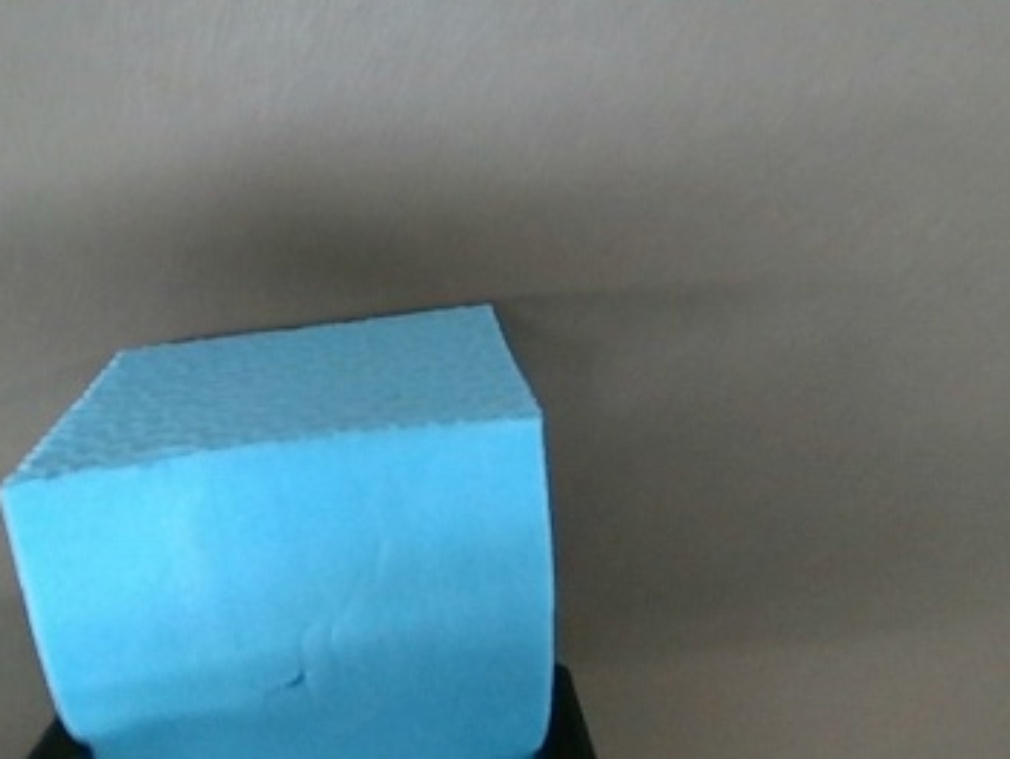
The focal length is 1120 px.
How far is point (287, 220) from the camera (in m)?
0.184
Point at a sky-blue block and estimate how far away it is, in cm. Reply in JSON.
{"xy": [278, 529], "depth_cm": 12.3}
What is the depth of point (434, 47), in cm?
17.8
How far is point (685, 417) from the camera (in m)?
0.191
